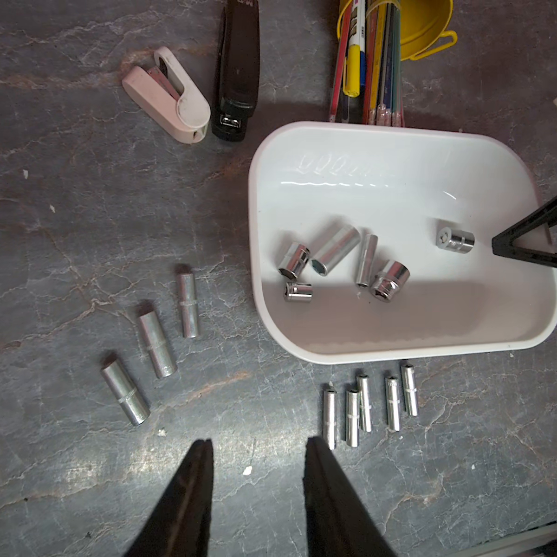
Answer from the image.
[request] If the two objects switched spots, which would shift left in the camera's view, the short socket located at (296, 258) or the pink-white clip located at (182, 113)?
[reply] the short socket
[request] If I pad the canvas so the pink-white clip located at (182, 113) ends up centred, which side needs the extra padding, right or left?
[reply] left
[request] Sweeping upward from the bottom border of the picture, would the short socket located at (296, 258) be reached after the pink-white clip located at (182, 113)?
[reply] no
